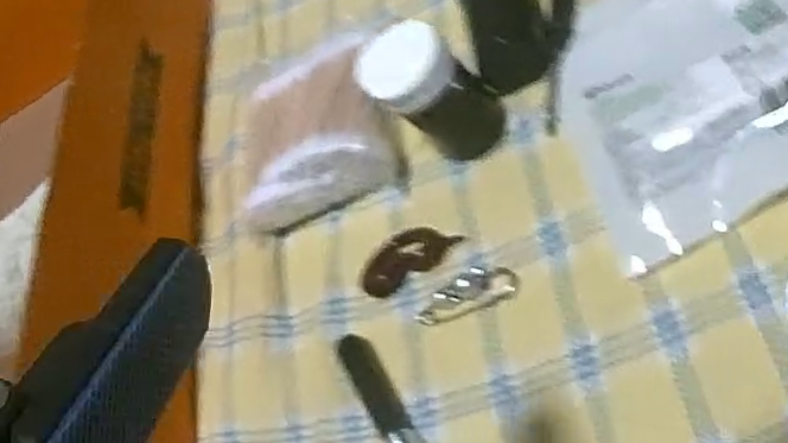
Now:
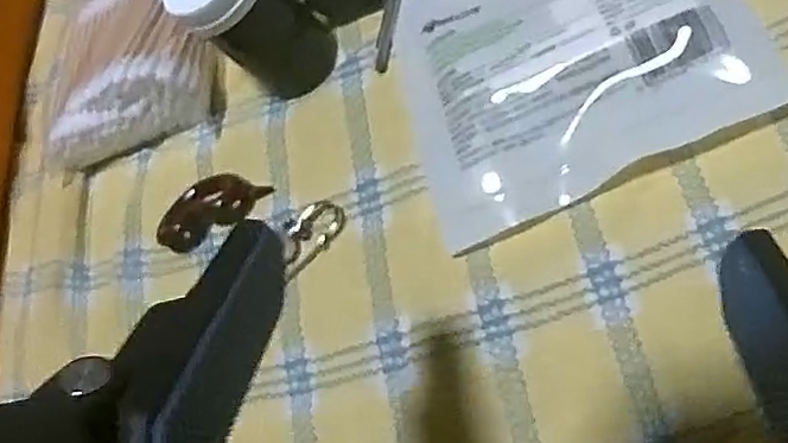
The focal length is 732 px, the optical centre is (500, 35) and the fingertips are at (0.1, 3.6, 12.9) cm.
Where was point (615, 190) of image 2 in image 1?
[756, 217]
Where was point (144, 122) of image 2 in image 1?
[336, 188]
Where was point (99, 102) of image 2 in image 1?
[294, 173]
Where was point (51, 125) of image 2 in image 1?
[242, 194]
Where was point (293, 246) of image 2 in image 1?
[486, 283]
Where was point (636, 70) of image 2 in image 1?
[766, 120]
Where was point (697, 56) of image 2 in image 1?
out of view
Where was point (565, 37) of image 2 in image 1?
[708, 96]
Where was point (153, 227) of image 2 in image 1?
[354, 277]
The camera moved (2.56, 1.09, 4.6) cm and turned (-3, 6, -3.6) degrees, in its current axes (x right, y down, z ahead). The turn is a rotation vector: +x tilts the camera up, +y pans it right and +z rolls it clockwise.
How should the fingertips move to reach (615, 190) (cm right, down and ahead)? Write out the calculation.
In image 1: (756, 217)
Lens distortion: too large to triangulate
Estimated depth ≈ 18.3 cm
Right of the camera = (x - centre x) × depth / focal length = (615 - 500) × 18.3 / 732 = 2.9 cm
Down from the camera = (y - centre y) × depth / focal length = (190 - 35) × 18.3 / 732 = 3.9 cm
Offset = (right, down, depth) - fingertips = (2.9, 3.9, 18.3) - (0.1, 3.6, 12.9) = (2.8, 0.3, 5.4) cm
Between the fingers? no
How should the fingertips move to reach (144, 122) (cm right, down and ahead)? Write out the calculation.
In image 1: (336, 188)
Lens distortion: too large to triangulate
Estimated depth ≈ 23.3 cm
Right of the camera ≈ -12.5 cm
Down from the camera ≈ 3.1 cm
Offset = (right, down, depth) - fingertips = (-12.5, 3.1, 23.3) - (0.1, 3.6, 12.9) = (-12.6, -0.5, 10.4) cm
Between the fingers? no
